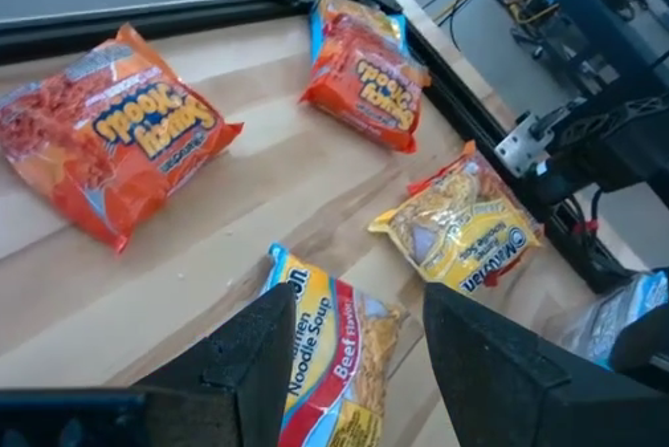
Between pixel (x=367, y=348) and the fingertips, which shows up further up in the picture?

the fingertips

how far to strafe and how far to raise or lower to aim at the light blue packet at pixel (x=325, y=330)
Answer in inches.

0.3 left, 4.4 down

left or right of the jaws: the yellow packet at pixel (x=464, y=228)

right

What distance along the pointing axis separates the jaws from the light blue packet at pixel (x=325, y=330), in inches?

6.0

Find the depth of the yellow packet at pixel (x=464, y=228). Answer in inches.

15.8

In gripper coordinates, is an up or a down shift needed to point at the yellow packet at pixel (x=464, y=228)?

down

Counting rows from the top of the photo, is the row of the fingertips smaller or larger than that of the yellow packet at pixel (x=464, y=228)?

larger

